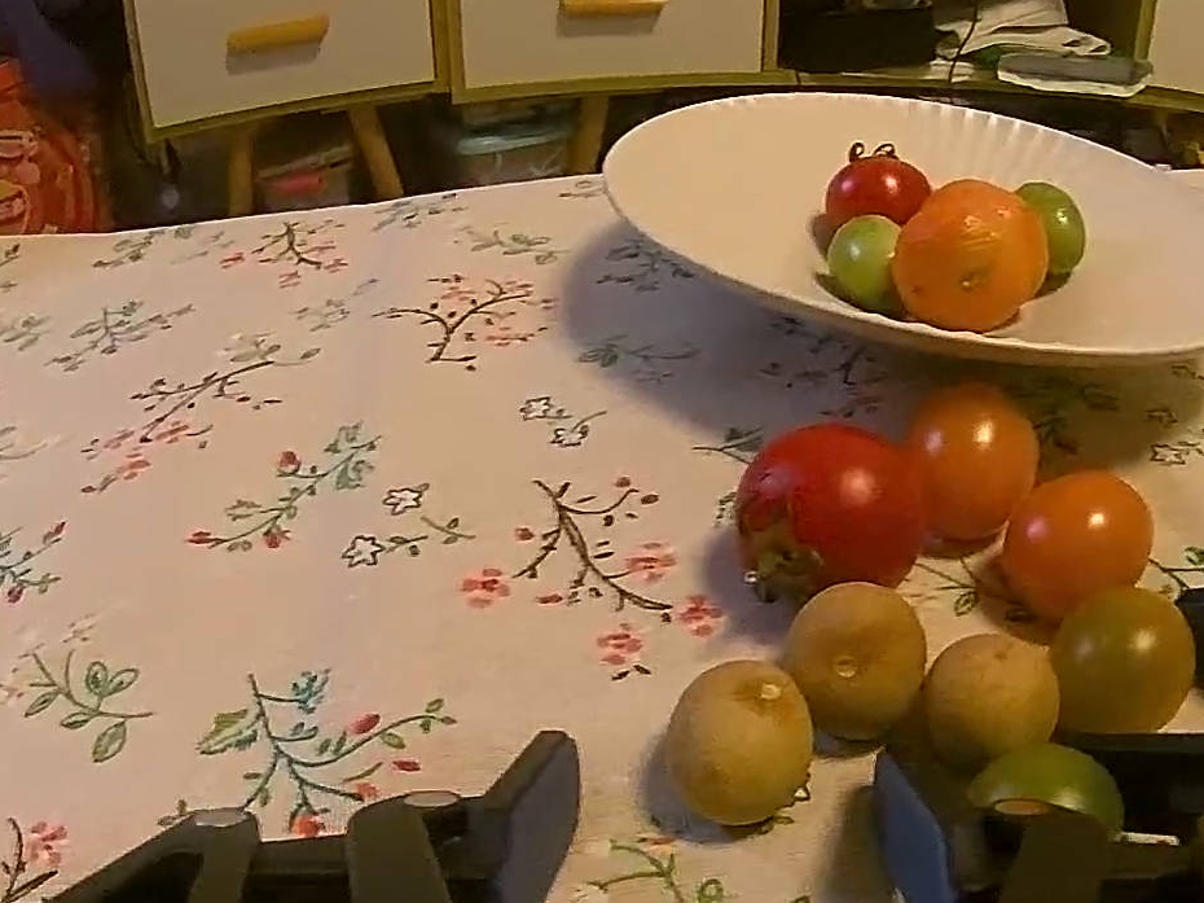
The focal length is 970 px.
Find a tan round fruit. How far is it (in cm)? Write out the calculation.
Position in the image: (742, 720)
Edge pixels: (738, 661), (738, 825)
Size in pixels = 825 - 661 = 164 px
Actual size ≈ 2.6 cm
Distance = focal length · actual size / size in pixels = 970 · 2.6 / 164 = 15.4 cm
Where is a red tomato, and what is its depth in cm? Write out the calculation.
Position in the image: (835, 499)
Edge pixels: (736, 520), (923, 498)
Size in pixels = √((923 - 736)² + (520 - 498)²) = 188 px
Actual size ≈ 3.7 cm
Distance = focal length · actual size / size in pixels = 970 · 3.7 / 188 = 19.1 cm
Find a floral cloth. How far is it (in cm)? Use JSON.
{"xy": [282, 516], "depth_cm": 21.1}
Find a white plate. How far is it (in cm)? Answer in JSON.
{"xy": [721, 183], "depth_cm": 30.4}
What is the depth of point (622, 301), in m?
0.287
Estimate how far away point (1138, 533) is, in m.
0.186
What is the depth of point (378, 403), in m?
0.243
